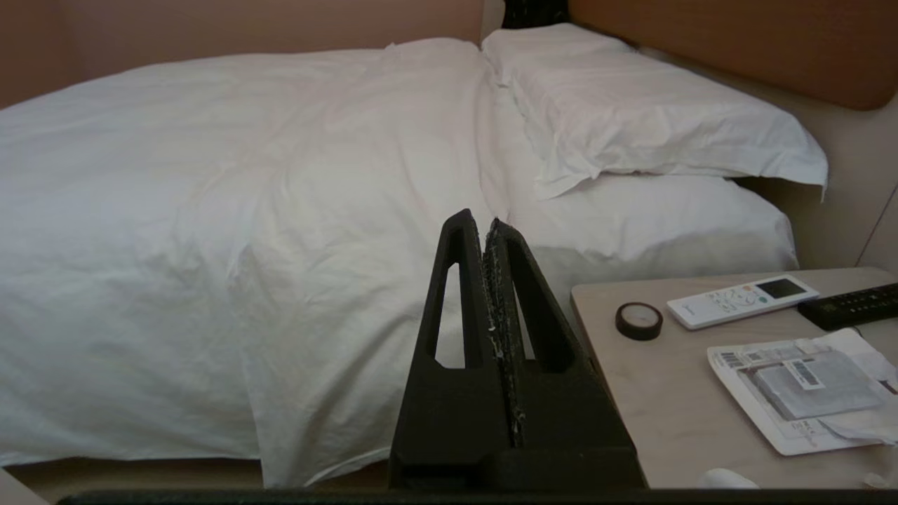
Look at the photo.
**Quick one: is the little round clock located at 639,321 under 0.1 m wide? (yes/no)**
Yes.

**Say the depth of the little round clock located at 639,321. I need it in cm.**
It's roughly 56.9 cm from the lens.

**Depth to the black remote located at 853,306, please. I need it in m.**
It's 0.569 m away.

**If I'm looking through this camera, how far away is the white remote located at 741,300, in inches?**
I'd estimate 23.4 in.

